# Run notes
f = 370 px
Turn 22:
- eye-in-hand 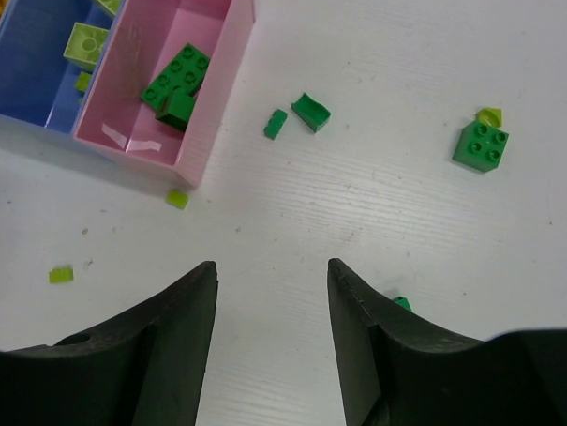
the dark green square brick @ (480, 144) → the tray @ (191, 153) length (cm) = 23.1
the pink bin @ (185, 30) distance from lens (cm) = 33.2
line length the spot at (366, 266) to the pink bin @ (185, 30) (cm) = 26.2
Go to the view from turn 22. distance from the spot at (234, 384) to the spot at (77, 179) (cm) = 21.7
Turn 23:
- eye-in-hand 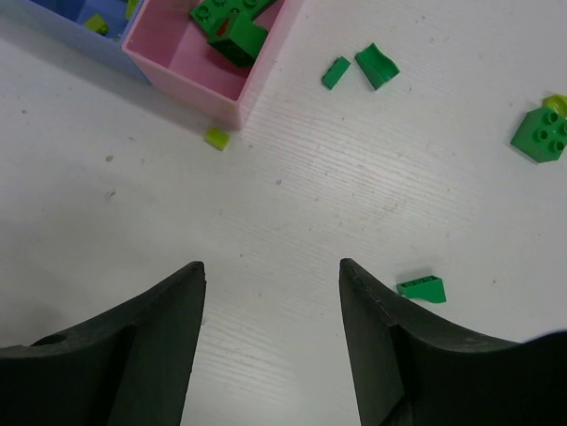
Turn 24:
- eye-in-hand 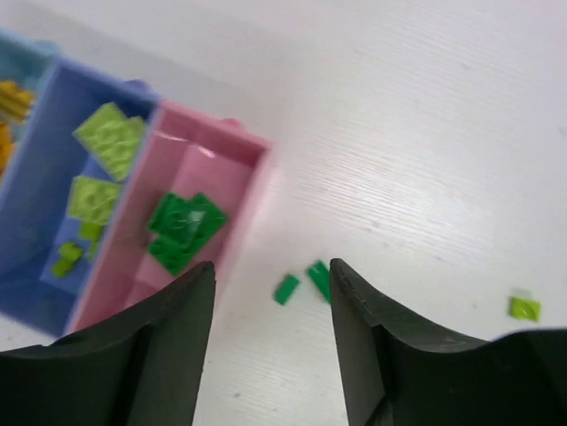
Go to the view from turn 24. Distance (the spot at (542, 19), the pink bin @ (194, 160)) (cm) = 29.8
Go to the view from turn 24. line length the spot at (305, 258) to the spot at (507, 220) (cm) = 16.4
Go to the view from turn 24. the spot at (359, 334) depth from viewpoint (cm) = 8.6
